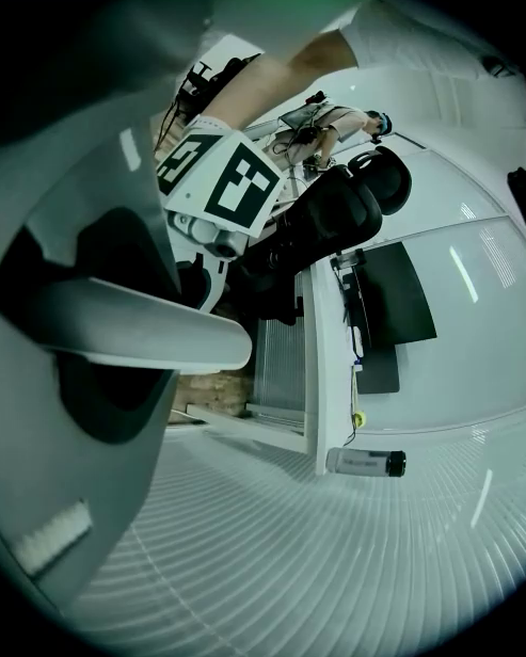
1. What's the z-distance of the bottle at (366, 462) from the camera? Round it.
roughly 30 cm
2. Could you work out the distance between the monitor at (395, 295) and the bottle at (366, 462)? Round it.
roughly 82 cm
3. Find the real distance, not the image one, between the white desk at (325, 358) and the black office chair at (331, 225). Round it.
roughly 44 cm
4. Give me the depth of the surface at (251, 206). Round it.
roughly 11 cm
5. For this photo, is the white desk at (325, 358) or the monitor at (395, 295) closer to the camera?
the white desk
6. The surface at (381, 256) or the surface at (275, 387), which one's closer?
the surface at (381, 256)
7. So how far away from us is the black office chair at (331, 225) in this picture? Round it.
roughly 47 cm
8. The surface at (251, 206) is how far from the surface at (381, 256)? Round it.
roughly 109 cm
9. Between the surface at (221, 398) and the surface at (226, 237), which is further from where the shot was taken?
the surface at (221, 398)
